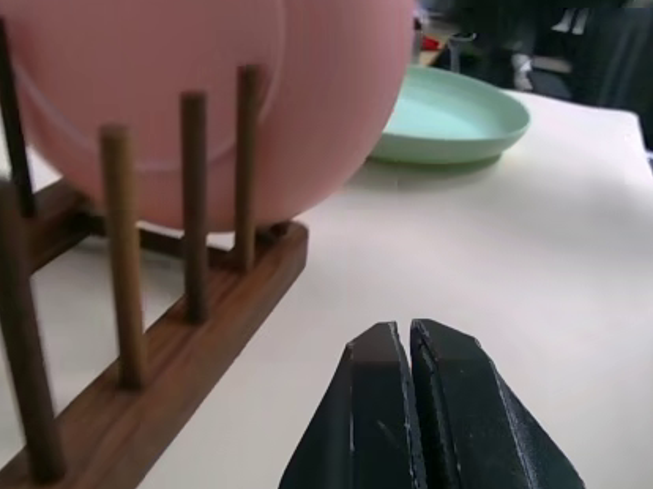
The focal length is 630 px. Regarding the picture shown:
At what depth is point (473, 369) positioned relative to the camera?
0.253 feet

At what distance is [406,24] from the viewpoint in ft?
0.70

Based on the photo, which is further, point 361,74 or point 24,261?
point 361,74

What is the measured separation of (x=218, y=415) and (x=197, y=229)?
61 mm

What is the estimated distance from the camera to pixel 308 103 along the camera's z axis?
0.723 ft

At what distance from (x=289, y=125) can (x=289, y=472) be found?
0.17 metres

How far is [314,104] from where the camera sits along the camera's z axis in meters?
0.22

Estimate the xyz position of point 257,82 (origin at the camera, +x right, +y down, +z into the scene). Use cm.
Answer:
(-2.3, -5.4, 21.6)

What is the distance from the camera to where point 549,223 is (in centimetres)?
36.3

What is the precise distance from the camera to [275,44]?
21.2 cm

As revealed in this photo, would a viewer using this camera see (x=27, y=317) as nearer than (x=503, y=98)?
Yes

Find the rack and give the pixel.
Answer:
[79,366]

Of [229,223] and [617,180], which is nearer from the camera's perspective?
[229,223]

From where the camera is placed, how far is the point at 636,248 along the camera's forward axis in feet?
1.15

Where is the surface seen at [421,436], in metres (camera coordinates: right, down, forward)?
(0.012, 0.023, 0.074)

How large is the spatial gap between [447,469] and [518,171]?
1.299 ft

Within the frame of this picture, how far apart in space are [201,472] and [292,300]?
9.7 cm

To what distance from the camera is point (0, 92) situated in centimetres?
24.6
